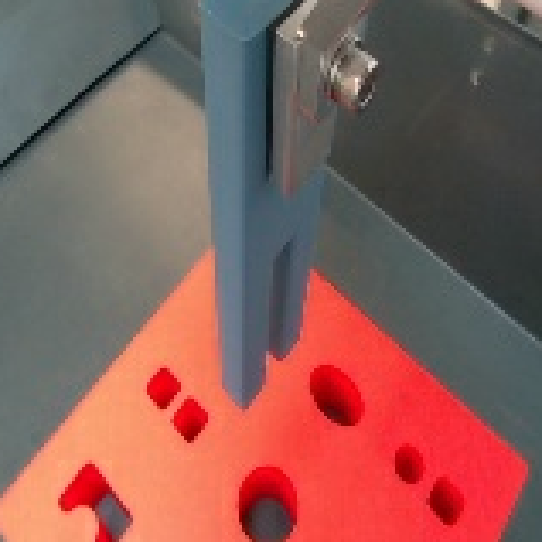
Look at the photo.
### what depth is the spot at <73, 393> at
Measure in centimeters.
39.5 centimeters.

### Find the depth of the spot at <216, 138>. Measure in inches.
5.5 inches.

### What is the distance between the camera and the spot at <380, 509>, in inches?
12.5 inches.

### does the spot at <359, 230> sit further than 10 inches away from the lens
Yes.

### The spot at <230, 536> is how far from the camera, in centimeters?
31.0 centimeters.

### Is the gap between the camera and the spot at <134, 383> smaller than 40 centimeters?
Yes.

